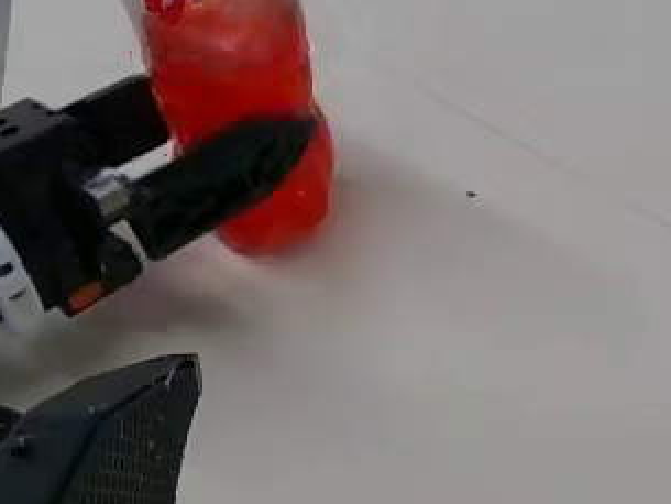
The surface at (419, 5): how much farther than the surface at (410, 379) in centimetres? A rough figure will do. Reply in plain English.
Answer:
by 19 cm
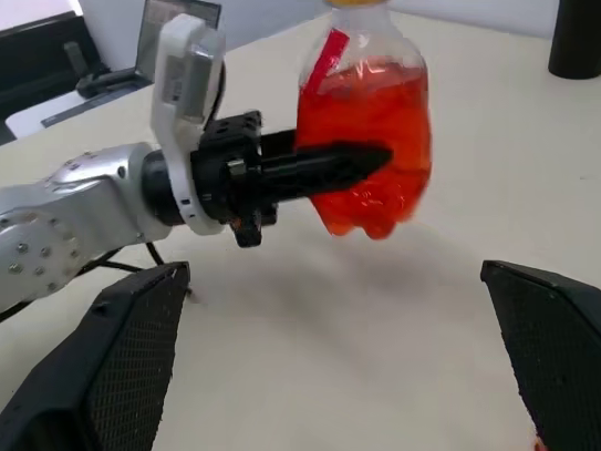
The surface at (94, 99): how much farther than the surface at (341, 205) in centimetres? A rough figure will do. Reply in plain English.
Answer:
by 70 cm
